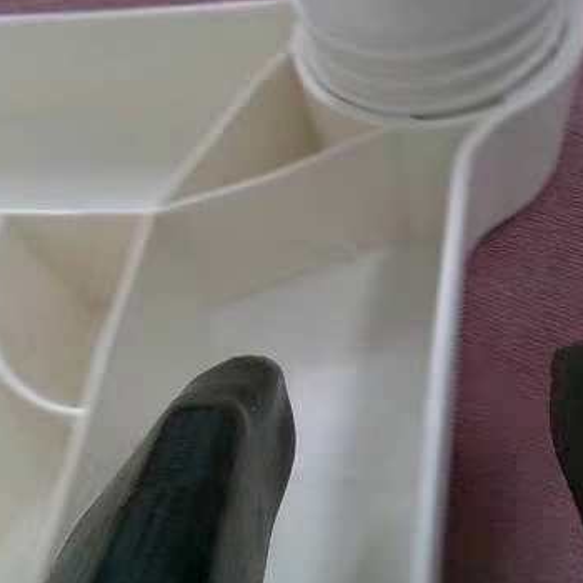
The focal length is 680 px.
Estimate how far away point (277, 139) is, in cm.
16.2
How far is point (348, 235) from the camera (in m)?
0.163
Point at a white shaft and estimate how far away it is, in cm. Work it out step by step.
Location: (428, 15)
Opposite edges: (300, 17), (563, 17)
Size in the image = 563 - 300 = 263 px
True size ≈ 4.9 cm
Distance = focal length × true size / size in the image = 680 × 4.9 / 263 = 12.7 cm
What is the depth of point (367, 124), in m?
0.136
